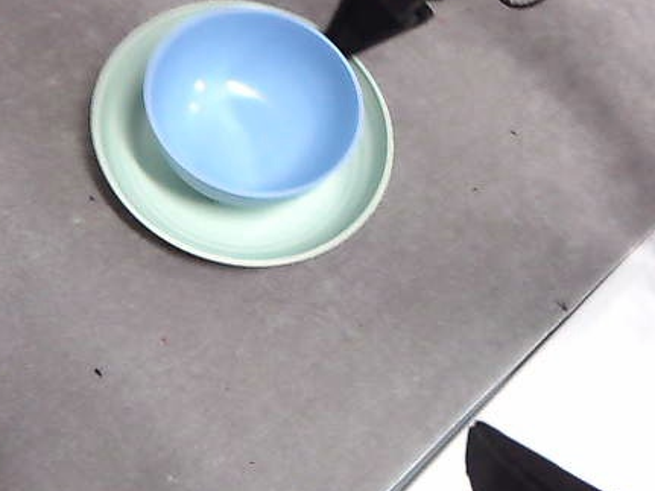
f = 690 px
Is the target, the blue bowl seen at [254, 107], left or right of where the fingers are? right
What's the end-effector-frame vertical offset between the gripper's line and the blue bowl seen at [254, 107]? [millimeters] up 12 mm
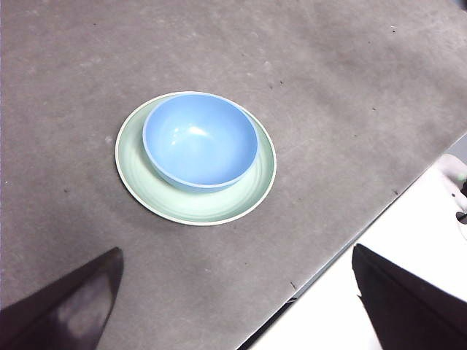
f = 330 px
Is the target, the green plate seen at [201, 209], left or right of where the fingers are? left
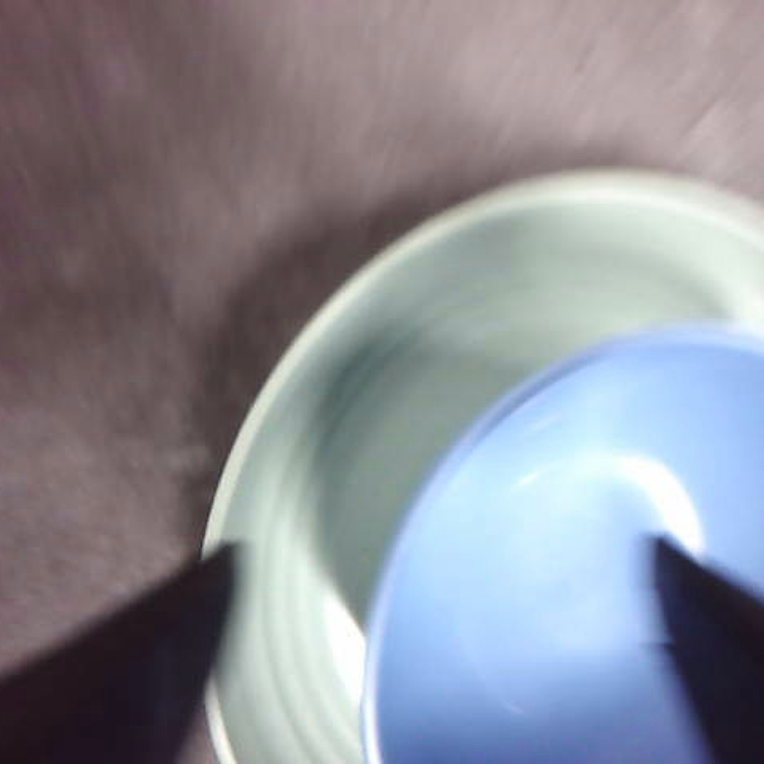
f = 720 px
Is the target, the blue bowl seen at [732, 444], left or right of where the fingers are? right
